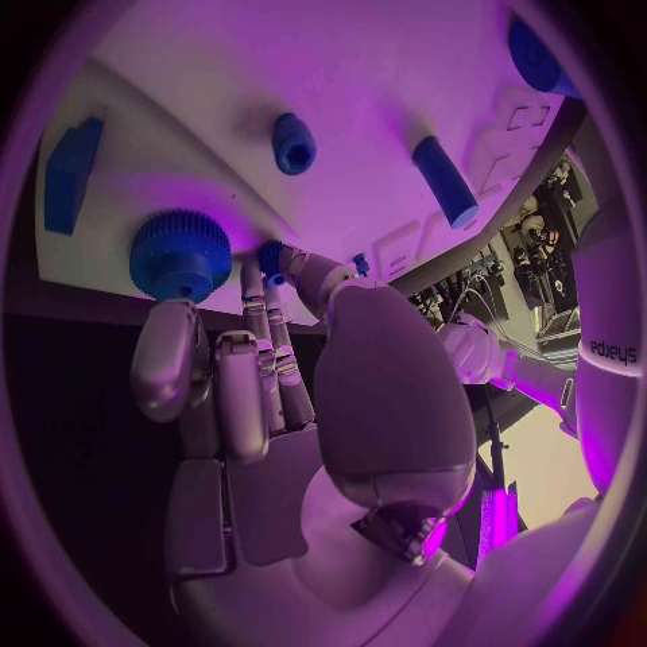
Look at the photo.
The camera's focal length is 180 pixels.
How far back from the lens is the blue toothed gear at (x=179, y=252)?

0.074 meters.

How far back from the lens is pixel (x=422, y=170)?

0.071 meters.

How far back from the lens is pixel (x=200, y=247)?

0.079 meters.

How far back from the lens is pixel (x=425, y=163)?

0.068 meters.

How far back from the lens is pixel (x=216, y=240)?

0.083 meters.

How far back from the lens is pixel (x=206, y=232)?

0.077 meters.

